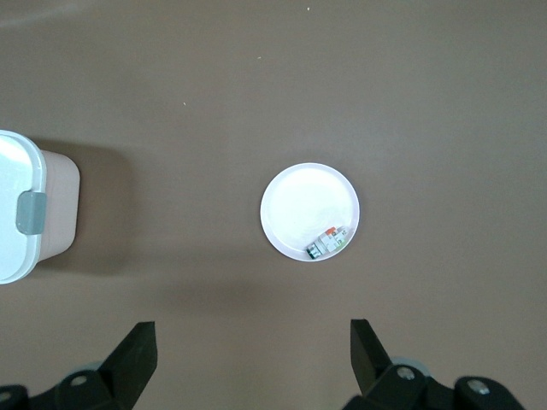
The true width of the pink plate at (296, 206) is 7.2in.
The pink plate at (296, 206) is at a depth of 25.1in.
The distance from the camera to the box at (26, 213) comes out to 19.6in.
